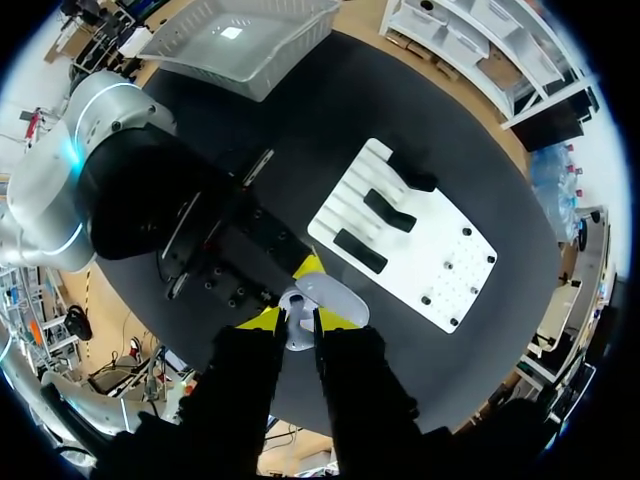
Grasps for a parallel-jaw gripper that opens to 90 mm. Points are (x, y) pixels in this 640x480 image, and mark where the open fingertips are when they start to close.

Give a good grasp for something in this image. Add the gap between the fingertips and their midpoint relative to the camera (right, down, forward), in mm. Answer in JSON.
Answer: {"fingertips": [[346, 263], [366, 234]], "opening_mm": 42, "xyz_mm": [61, 19, 254]}

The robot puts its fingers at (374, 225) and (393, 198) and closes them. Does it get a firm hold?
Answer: Yes

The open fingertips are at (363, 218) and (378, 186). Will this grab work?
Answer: Yes

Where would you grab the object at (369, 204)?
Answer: [[375, 225], [393, 198]]

